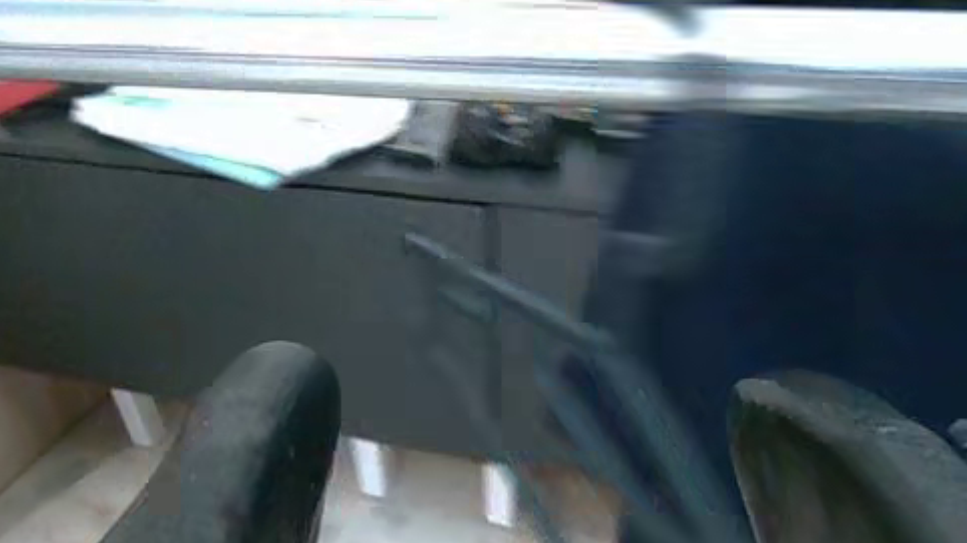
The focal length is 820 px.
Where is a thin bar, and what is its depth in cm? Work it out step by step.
Pixel: (721, 45)
Endpoints: (468, 98), (470, 8)
Apparent span = sqrt((470 - 468)**2 + (98 - 8)**2) = 90 px
True span ~ 1.5 cm
Depth = focal length * true span / apparent span = 820 * 1.5 / 90 = 13.7 cm
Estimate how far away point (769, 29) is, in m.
0.13
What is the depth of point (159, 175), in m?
0.81
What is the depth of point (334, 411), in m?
0.10
